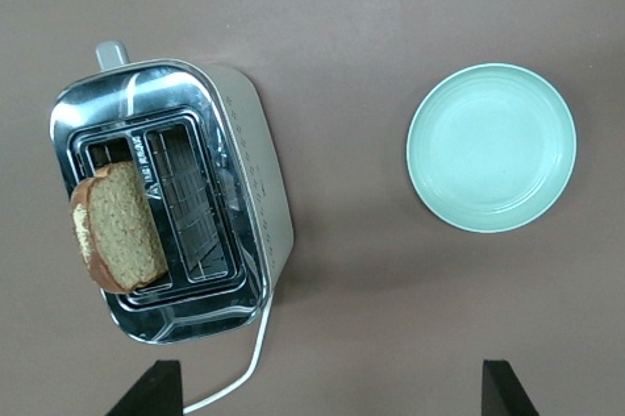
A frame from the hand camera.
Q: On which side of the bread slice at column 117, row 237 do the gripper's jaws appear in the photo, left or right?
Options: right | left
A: right
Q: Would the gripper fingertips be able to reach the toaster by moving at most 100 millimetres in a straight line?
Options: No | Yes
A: No
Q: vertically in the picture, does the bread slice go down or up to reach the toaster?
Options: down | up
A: up
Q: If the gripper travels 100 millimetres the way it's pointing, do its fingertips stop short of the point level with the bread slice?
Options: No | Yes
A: Yes
